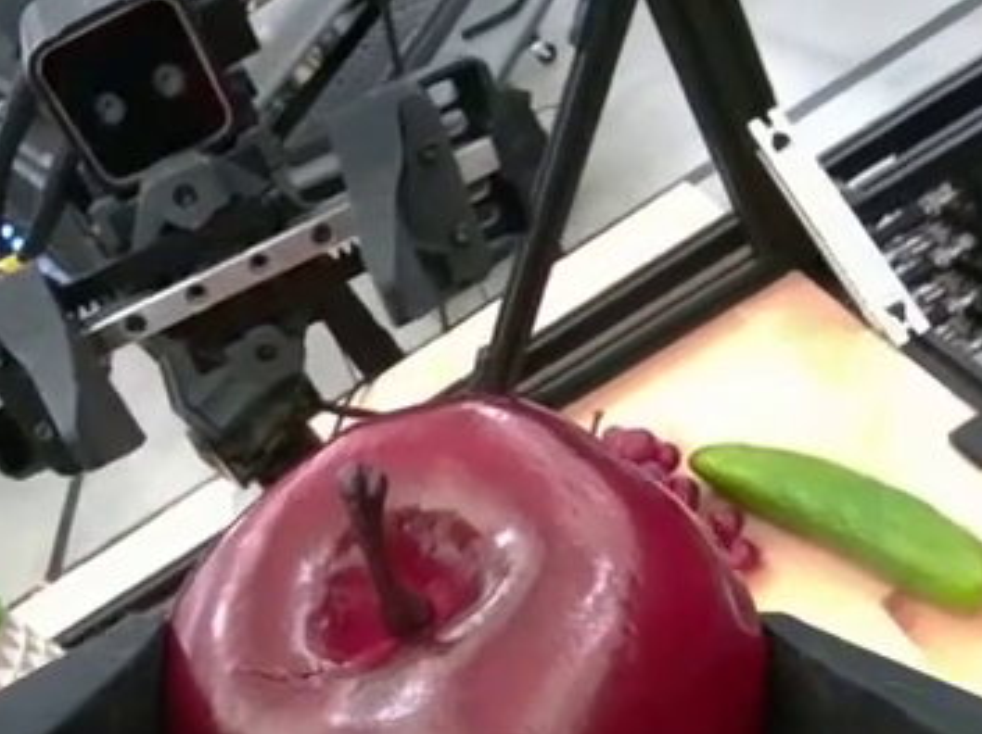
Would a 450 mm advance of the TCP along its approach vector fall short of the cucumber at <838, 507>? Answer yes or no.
No.
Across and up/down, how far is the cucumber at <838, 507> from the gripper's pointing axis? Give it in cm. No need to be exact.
right: 20, down: 9
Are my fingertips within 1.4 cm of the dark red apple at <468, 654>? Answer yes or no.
No.
